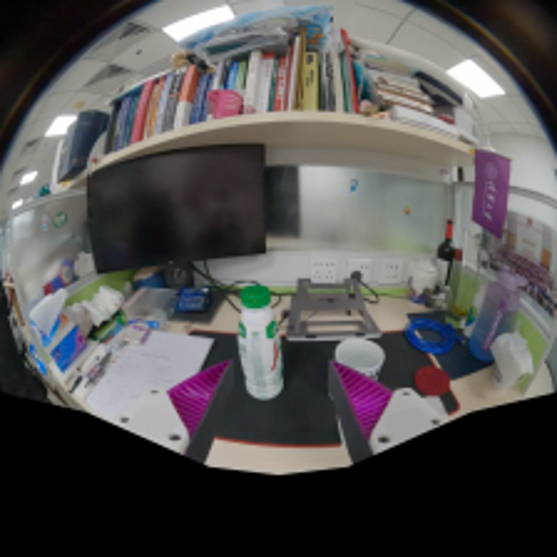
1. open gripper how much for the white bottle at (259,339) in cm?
5.4 centimetres
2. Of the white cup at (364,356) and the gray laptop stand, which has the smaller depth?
the white cup
